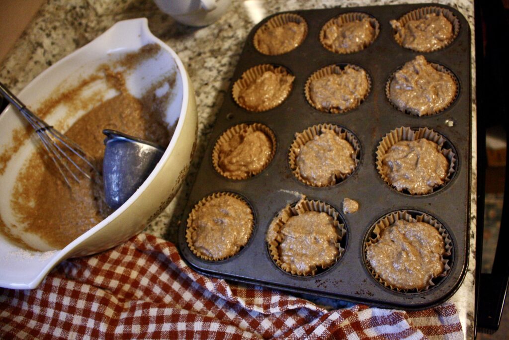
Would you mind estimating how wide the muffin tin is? Just about 273 millimeters.
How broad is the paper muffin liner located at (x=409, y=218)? About 70 millimeters.
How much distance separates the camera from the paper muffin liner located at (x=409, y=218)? Depth: 457 millimeters.
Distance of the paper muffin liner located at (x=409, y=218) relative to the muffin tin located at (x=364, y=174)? I'd say 53 millimeters.
